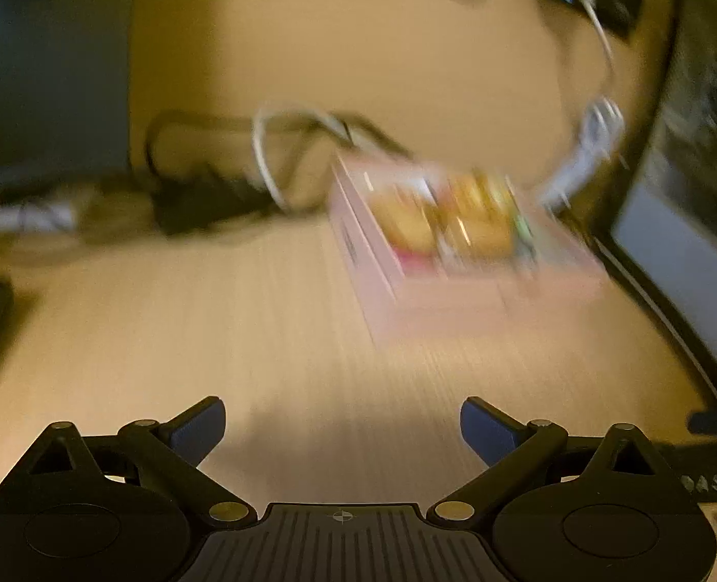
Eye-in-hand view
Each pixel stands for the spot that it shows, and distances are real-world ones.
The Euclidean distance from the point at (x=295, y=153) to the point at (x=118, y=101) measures 22.0 cm.
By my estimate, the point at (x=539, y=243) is 30.9 cm from the camera.
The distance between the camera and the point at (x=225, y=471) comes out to 17.6 cm.
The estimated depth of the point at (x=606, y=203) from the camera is 45.8 cm.
